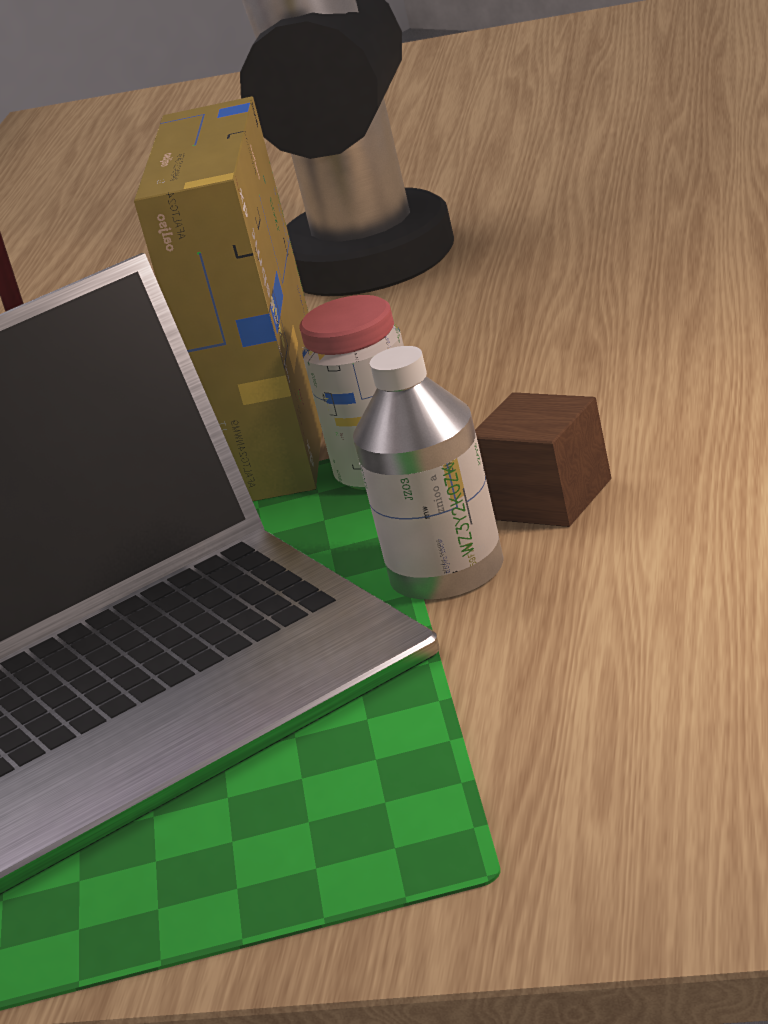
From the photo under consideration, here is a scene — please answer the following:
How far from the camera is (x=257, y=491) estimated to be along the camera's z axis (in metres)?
1.43

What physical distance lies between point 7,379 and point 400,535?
0.829 feet

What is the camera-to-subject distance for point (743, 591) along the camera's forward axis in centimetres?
120.8

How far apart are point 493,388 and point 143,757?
446 millimetres

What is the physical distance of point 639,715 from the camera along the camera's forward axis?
112.7cm

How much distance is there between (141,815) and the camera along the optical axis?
44.86 inches

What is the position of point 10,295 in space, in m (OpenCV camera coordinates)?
(-0.286, -0.166, 1.694)

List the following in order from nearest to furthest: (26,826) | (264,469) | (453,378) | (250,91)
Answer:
(26,826)
(264,469)
(453,378)
(250,91)

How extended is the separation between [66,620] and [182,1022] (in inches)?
14.54

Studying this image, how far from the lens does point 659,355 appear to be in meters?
1.49

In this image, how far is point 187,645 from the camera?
1260 millimetres

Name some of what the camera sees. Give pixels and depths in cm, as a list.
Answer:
- cube [543,457]: 129.5 cm
- bottle [425,482]: 123.4 cm

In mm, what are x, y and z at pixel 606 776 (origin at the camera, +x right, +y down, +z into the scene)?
(110, 130, 1087)

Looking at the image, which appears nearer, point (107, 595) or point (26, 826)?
point (26, 826)

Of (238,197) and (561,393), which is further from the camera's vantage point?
(561,393)

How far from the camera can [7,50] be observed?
486.8 cm

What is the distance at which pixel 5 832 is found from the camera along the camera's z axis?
1135mm

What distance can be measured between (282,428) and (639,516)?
0.799 feet
